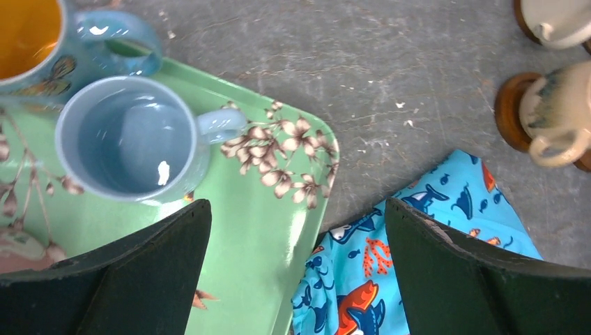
An arm moving in from the image's right side grabs the first object it reaches horizontally. Which is it, the beige cup near (555,107) or the light blue cup near (134,141)?
a: the light blue cup b: the beige cup
Answer:
b
With col = int(2 * x / width), which index would the beige cup near (555,107) get, column 1 or column 0?
a: column 0 b: column 1
Answer:
b
If this photo were printed mirror-reversed across a two-page spread, which page would the light blue cup near (134,141) be on, right or left?
a: right b: left
Answer:
a
